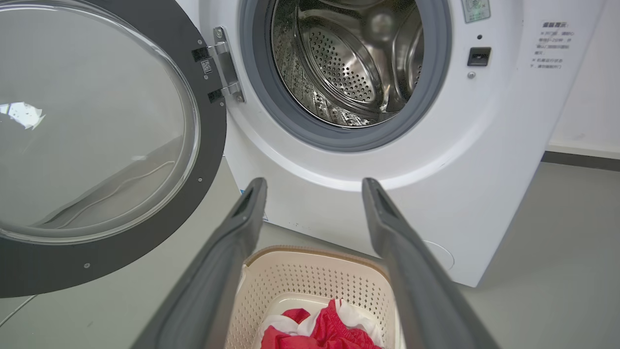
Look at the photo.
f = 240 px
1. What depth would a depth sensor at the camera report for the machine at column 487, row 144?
32.9 centimetres
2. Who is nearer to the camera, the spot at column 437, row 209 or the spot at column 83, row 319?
The spot at column 437, row 209
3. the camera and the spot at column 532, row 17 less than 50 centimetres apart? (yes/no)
Yes
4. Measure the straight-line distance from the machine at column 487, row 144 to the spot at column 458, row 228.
17.7 centimetres
